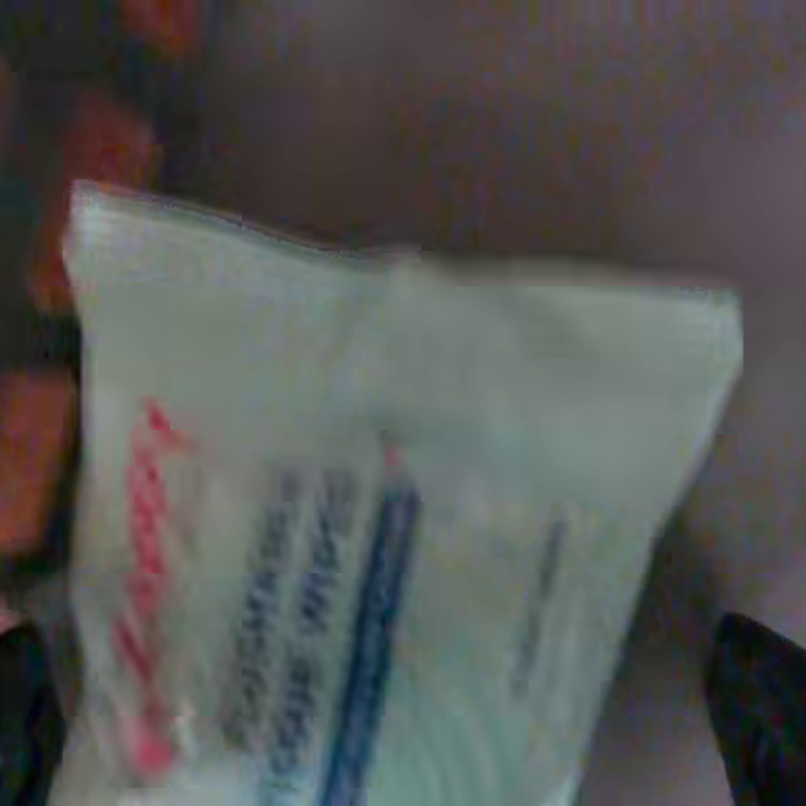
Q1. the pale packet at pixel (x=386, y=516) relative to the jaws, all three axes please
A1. 0.001 m right, 0.025 m up and 0.002 m back

